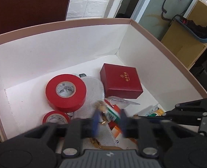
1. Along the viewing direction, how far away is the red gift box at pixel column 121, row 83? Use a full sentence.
Measured from the camera, the red gift box at pixel column 121, row 83 is 27.2 cm away.
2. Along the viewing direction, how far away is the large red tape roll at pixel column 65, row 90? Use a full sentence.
Measured from the camera, the large red tape roll at pixel column 65, row 90 is 23.2 cm away.
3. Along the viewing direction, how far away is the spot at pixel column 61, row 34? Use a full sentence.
Measured from the camera, the spot at pixel column 61, row 34 is 21.0 cm away.
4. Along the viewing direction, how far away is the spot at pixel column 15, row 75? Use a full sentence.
Measured from the camera, the spot at pixel column 15, row 75 is 20.6 cm away.
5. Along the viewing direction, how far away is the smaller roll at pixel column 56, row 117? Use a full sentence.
Measured from the camera, the smaller roll at pixel column 56, row 117 is 20.5 cm away.
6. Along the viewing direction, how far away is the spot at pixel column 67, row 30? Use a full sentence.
Measured from the camera, the spot at pixel column 67, row 30 is 21.2 cm away.
